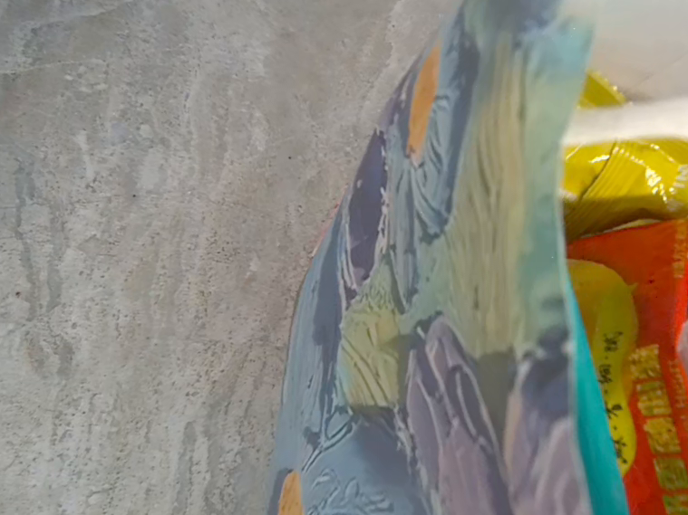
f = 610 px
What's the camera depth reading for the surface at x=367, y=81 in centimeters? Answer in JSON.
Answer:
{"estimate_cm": 35.5}
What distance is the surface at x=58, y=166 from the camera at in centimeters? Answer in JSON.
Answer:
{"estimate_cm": 33.8}
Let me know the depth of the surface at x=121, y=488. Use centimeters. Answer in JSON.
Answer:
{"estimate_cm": 30.7}
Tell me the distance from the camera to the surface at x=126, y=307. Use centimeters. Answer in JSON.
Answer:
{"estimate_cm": 32.4}
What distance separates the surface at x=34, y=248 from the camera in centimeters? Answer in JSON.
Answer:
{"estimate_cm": 32.9}
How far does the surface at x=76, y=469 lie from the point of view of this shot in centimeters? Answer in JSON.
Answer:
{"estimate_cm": 30.8}
